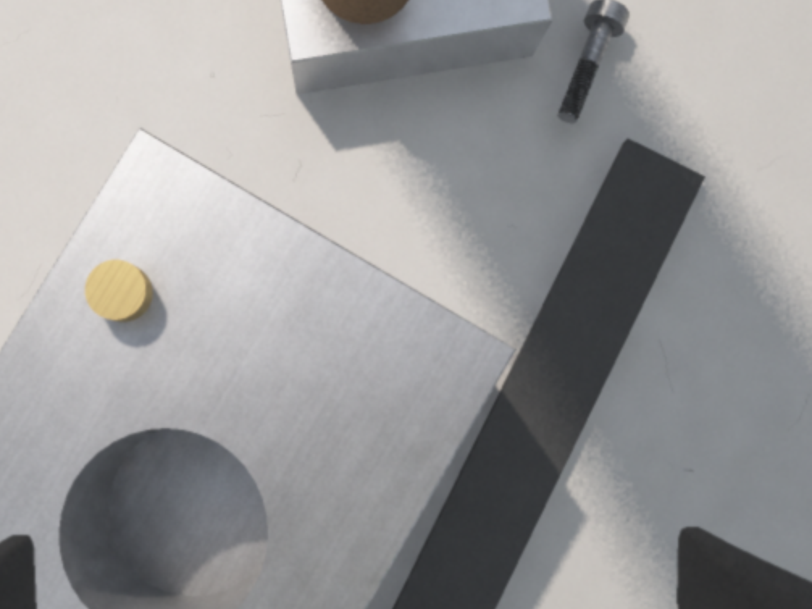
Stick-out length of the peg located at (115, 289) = 0.007 m
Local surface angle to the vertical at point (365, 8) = 0 deg
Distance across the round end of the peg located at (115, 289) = 0.012 m
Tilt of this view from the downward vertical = 7 deg
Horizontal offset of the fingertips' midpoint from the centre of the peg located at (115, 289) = 0.069 m
